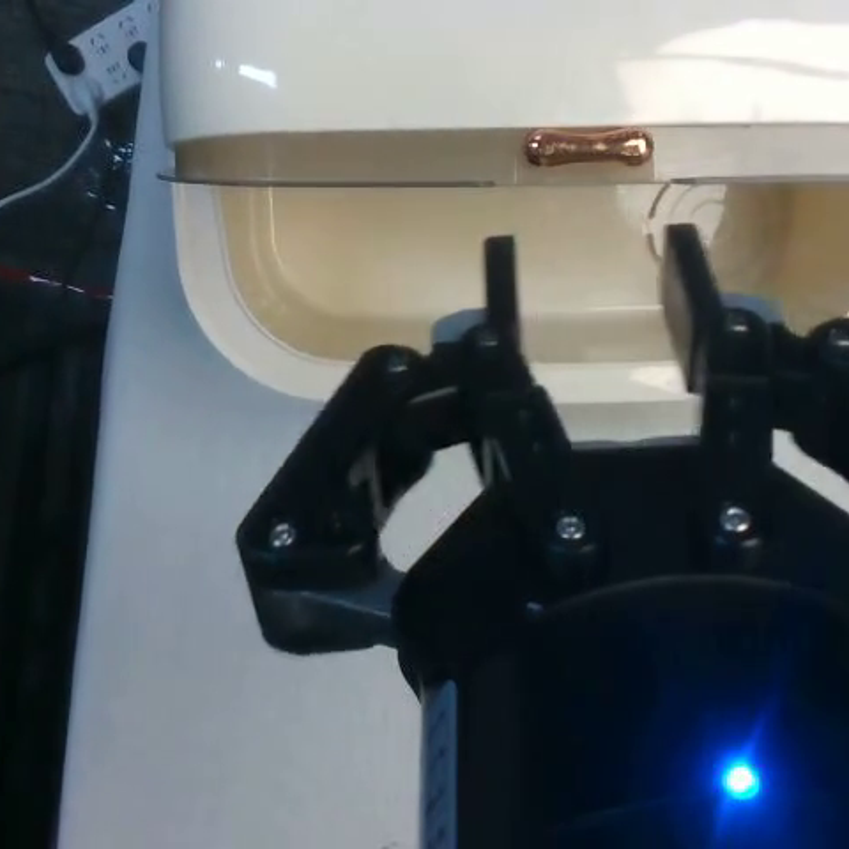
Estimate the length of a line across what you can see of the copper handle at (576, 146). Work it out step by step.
Actual span ≈ 4.3 cm
Edge pixels: (524, 146), (651, 146)
Span in the image = 651 − 524 = 127 px
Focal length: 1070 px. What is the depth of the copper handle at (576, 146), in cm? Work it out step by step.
Distance = focal length × actual span / span in the image = 1070 × 4.3 / 127 = 36.2 cm
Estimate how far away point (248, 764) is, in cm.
73.1
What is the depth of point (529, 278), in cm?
63.7
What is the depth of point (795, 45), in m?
0.35
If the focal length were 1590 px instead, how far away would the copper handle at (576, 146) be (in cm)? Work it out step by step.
Distance = focal length × actual span / span in the image = 1590 × 4.3 / 127 = 53.8 cm
